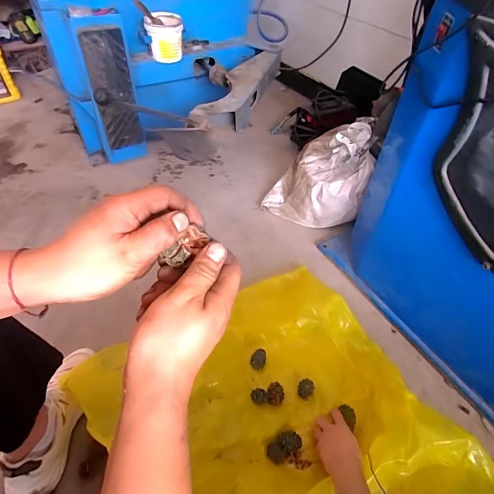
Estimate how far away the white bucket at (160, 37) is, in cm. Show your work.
Endpoints: (163, 11), (163, 63)
True span ≈ 17.7 cm
Span in pixels = 63 - 11 = 52 px
Focal length ≈ 340 px
Depth = focal length · true span / span in pixels = 340 · 17.7 / 52 = 115.7 cm
